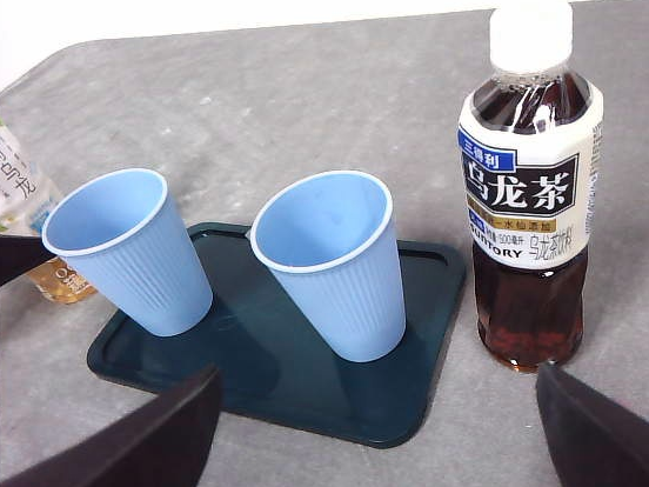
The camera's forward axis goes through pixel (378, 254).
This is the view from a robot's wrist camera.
I need the 3D location of the bottle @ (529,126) in the camera's coordinate frame (x right, y down, z forward). What is it in meters?
(0.058, -0.050, 0.206)
